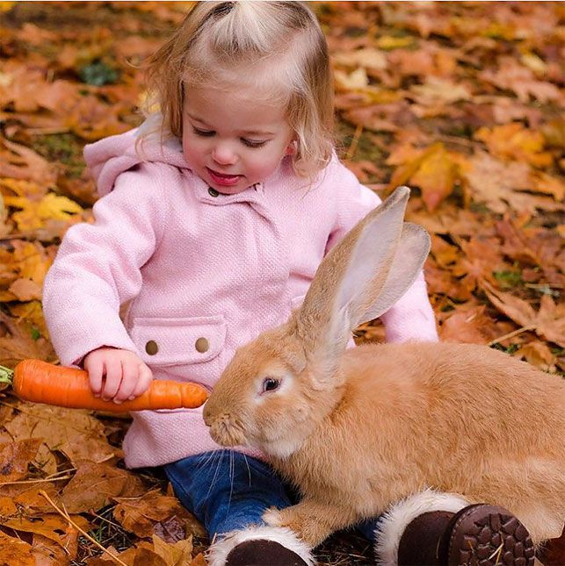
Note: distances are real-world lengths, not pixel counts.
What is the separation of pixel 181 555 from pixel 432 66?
4877mm

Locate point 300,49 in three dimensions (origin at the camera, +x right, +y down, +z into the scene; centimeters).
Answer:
(6, -77, 285)

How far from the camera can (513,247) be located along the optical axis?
13.9 ft

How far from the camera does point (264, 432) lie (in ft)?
7.73

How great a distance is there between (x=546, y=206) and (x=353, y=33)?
9.57 feet

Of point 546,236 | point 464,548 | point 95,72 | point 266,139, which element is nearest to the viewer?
point 464,548

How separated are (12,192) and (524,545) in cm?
295

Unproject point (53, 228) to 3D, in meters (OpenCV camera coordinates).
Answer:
(-1.04, -0.25, 3.90)

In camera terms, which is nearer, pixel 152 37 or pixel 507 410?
pixel 507 410

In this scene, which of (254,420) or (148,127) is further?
(148,127)

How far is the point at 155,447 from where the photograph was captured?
2.86 metres

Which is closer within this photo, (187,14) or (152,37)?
(187,14)

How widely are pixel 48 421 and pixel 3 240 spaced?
1140 mm

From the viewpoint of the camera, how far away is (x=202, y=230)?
9.62 feet

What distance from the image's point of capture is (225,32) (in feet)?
8.95

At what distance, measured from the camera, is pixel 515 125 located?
5.45 metres

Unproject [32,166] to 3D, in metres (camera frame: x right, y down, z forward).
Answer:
(-1.27, -0.60, 4.39)

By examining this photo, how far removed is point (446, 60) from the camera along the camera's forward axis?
654cm

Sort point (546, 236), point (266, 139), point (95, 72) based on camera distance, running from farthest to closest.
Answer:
point (95, 72), point (546, 236), point (266, 139)

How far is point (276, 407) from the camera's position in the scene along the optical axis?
2.34 meters

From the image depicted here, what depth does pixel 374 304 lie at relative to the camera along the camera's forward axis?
2.62m

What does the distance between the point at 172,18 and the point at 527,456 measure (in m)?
5.53

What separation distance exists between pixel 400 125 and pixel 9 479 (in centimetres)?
365
